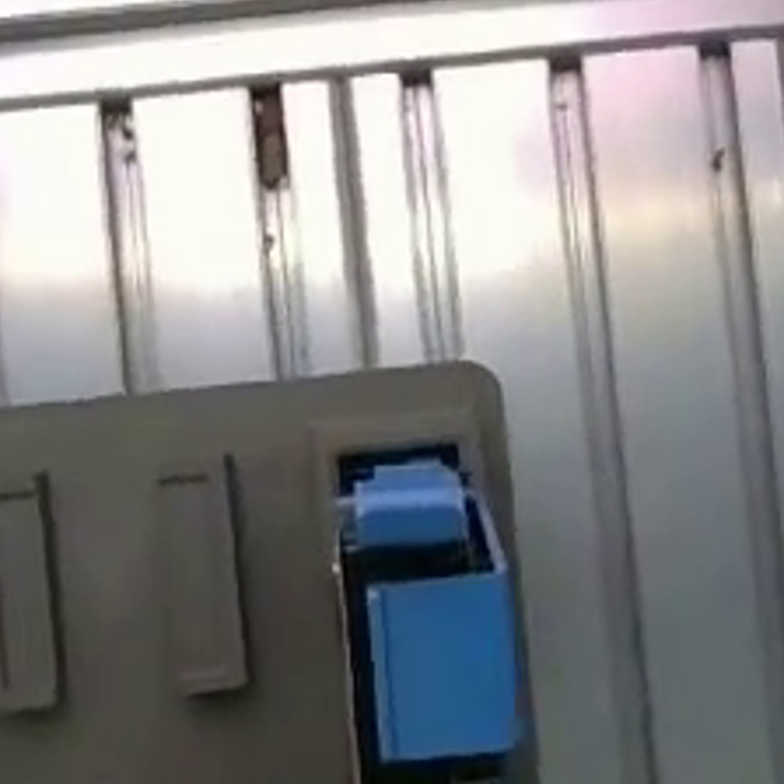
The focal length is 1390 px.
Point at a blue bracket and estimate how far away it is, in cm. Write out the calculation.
Location: (446, 638)
Opposite edges: (412, 463), (459, 757)
Span in the image = √((459 − 412)² + (757 − 463)²) = 298 px
Real span ≈ 4.3 cm
Depth = focal length × real span ÷ span in the image = 1390 × 4.3 ÷ 298 = 20.1 cm
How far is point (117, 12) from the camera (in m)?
0.367
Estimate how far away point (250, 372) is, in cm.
36.4
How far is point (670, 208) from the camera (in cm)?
36.9
